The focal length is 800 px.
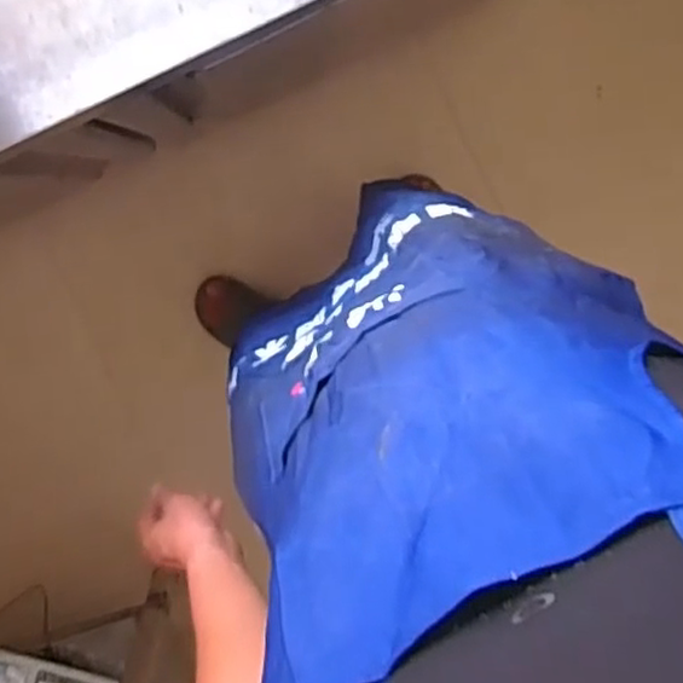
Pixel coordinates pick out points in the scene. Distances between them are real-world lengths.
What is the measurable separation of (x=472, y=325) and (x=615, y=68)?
1.222m

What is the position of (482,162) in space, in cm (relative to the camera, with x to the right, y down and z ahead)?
(27.0, -36.1, 156.6)

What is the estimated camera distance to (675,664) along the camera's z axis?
0.835 feet

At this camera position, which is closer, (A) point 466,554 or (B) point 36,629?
(A) point 466,554

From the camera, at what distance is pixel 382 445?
42.6cm

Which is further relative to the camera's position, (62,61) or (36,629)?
(36,629)

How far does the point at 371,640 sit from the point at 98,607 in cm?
161.8

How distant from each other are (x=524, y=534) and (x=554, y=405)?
72 mm

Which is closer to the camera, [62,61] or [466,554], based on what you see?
[466,554]

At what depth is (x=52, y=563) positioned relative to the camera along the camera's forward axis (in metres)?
1.759

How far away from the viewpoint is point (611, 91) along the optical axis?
4.972 ft

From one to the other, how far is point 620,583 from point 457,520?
0.266 ft

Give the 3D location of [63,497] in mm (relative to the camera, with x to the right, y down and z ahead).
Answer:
(-597, 315, 1727)

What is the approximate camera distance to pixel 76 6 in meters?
0.648

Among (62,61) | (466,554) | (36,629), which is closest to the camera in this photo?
(466,554)

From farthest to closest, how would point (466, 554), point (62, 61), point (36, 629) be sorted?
1. point (36, 629)
2. point (62, 61)
3. point (466, 554)

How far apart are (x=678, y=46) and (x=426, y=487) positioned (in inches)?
54.24

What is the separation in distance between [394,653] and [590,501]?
0.087 metres

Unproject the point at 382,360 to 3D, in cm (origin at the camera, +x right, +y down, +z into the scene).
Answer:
(2.2, 0.7, 50.4)

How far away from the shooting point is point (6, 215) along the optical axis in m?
1.467

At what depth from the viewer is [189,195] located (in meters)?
1.573

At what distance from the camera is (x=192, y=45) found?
66.9 cm

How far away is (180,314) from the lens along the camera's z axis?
1.660m
